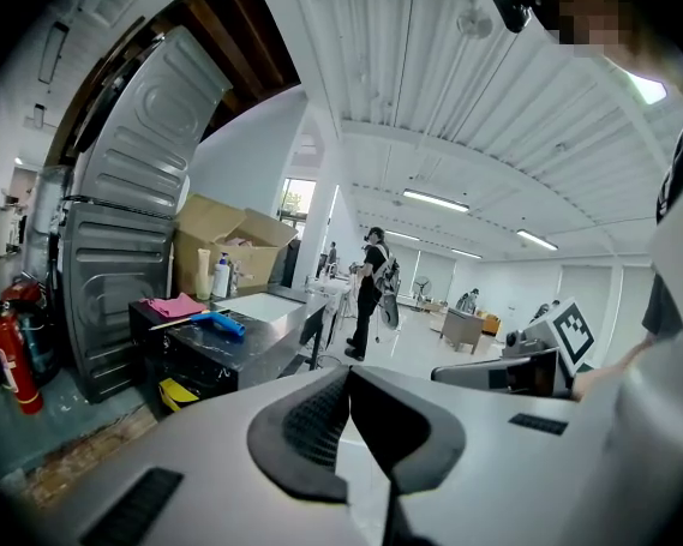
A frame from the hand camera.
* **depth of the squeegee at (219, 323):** 0.45m.
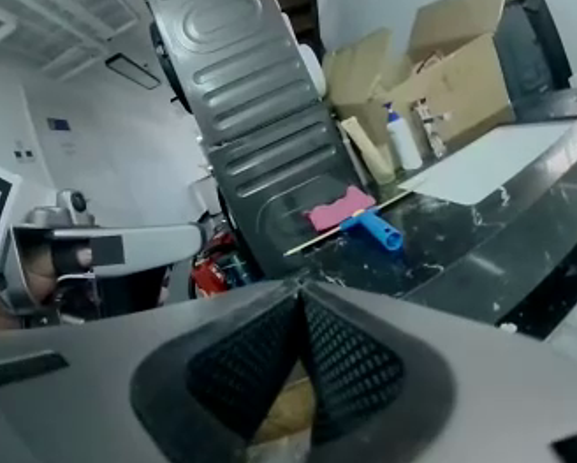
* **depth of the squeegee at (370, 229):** 0.45m.
